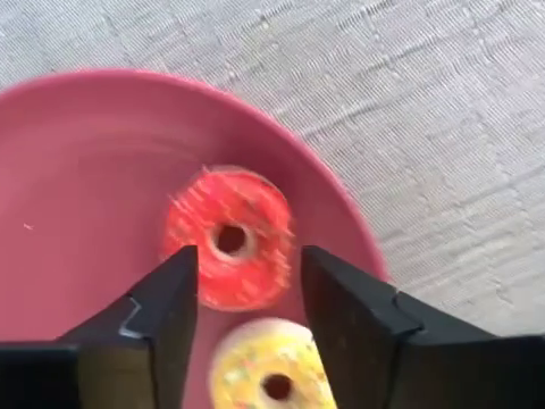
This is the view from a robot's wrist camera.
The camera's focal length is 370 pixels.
1. Work out how much the end effector should move sideways and vertically to point at the orange-red donut. In millimetres, please. Reply in plain English.
Translate 7 millimetres to the left and 5 millimetres up.
2. Give the end-effector-frame move to the grey woven placemat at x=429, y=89, all three parts. In millimetres, please. Reply in plain English.
Move the gripper 72 millimetres to the right, 48 millimetres up and 55 millimetres forward.
3. From the tips of the fingers, how far forward along the approach axis is the orange-red donut? In millimetres, please. Reply in plain English.
Approximately 28 millimetres.
